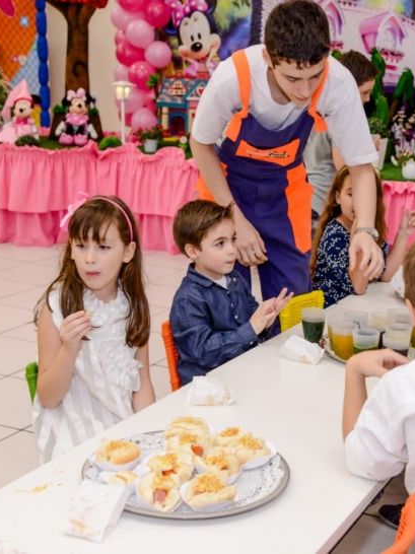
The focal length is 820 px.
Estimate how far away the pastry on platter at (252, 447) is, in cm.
161.0
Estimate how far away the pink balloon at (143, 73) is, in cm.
821.5
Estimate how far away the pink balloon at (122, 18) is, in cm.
824.2
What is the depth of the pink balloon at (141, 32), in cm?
813.3
